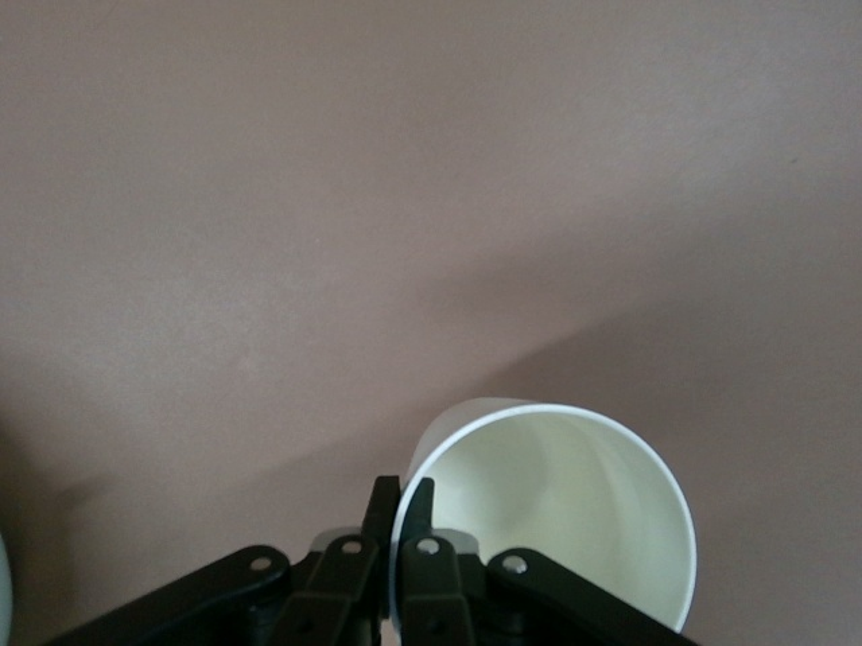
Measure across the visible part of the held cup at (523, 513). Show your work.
Physical span: about 8.1 cm
Opposite edges: (399, 512), (692, 516)
Apparent span = sqrt((692 - 399)^2 + (516 - 512)^2) = 293 px
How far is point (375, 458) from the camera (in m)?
0.306
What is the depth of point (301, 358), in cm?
30.1
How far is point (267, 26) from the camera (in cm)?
28.9
